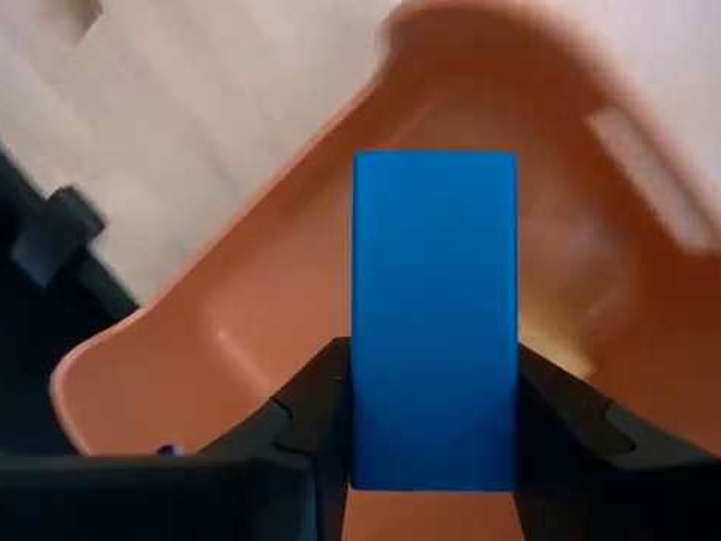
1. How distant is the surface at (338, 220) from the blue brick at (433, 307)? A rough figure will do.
~0.13 m
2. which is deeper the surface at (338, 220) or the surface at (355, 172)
The surface at (338, 220)
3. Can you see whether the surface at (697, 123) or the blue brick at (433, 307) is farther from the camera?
The surface at (697, 123)
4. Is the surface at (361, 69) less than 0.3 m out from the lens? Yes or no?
Yes
